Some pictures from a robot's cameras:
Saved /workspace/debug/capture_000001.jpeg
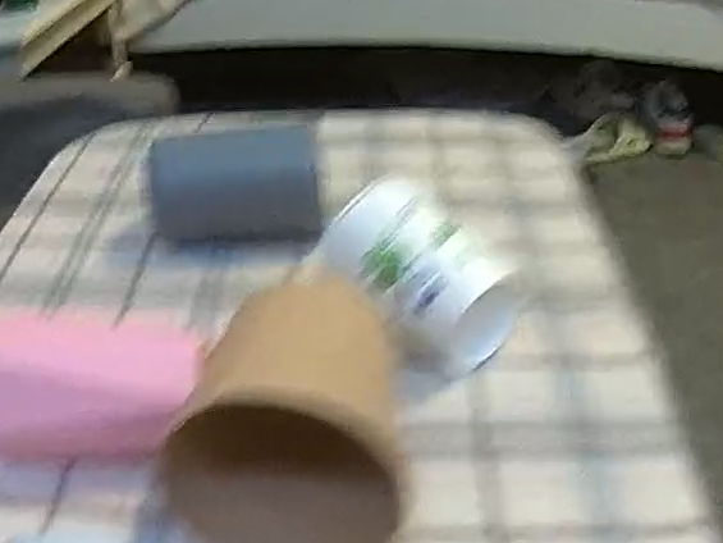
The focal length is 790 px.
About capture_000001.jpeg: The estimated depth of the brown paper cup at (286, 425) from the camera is 34.5cm.
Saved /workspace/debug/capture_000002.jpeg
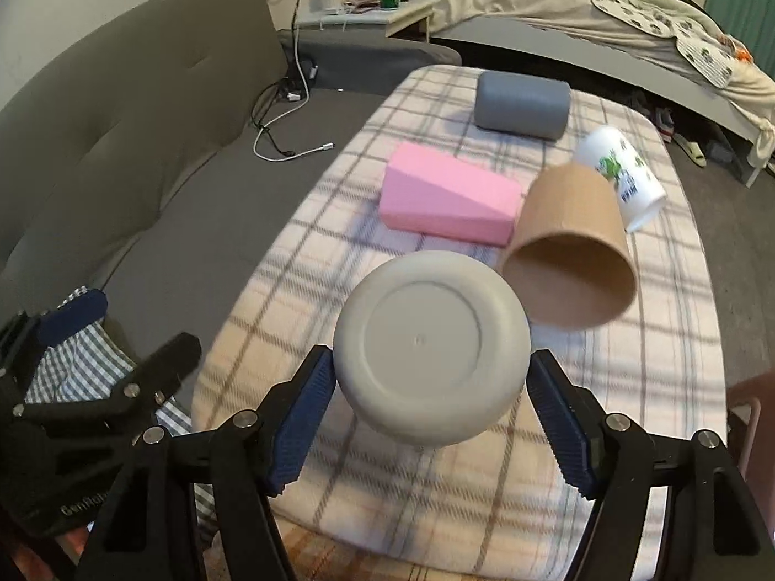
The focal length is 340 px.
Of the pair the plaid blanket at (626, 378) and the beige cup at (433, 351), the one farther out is the plaid blanket.
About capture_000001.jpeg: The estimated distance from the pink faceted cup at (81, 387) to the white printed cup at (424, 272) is 15.7cm.
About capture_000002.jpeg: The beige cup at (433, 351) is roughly 6.6cm across.
